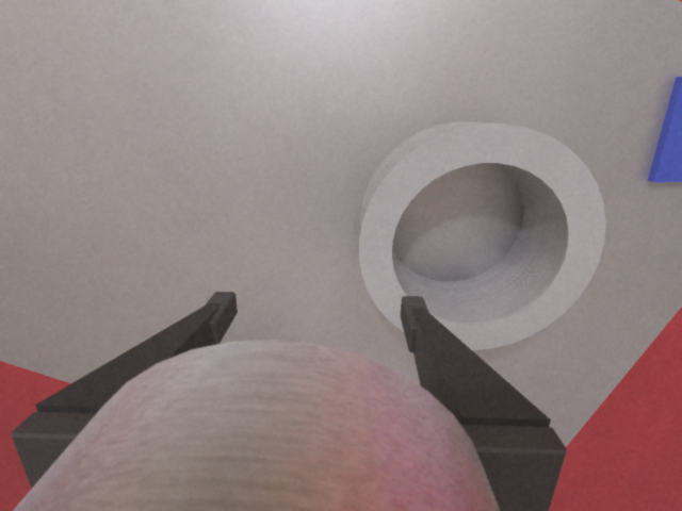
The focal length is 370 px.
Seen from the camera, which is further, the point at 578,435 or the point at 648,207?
the point at 578,435

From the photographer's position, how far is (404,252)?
0.217 metres

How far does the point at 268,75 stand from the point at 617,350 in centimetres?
26.3

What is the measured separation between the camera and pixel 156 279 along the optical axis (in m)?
0.233

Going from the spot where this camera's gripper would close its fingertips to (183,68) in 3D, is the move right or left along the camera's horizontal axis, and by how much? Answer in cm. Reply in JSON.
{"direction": "left", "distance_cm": 7.2}

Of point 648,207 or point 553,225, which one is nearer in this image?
point 553,225

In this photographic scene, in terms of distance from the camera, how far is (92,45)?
0.187 m

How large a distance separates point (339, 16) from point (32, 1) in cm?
15.1

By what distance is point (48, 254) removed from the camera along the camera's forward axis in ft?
0.759

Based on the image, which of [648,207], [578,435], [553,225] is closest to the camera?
[553,225]

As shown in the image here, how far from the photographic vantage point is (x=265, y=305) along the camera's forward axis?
235 millimetres

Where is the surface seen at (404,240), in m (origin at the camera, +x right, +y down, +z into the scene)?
(0.037, -0.009, 0.214)

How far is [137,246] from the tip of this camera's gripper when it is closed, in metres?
0.149

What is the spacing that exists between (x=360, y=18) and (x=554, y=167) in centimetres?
11.2

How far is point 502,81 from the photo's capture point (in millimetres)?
181

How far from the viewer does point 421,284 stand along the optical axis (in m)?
0.208

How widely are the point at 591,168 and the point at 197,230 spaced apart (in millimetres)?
221

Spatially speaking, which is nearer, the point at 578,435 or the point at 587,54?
the point at 587,54

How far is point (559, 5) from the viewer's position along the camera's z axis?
0.169 meters

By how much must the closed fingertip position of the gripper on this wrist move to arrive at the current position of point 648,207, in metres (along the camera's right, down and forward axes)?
(0.174, -0.044, 0.064)

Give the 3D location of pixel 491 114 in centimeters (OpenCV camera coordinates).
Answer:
(7.7, -7.2, 18.7)

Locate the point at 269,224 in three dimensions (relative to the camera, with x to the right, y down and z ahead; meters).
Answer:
(-0.042, -0.018, 0.215)

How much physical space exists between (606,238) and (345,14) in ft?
0.602

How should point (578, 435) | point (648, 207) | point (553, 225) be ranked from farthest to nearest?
point (578, 435), point (648, 207), point (553, 225)

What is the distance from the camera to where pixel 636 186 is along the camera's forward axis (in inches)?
7.70

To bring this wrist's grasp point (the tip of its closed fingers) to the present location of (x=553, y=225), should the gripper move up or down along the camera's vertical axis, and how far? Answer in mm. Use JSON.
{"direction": "up", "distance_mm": 32}

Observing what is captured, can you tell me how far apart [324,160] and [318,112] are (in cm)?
2.4
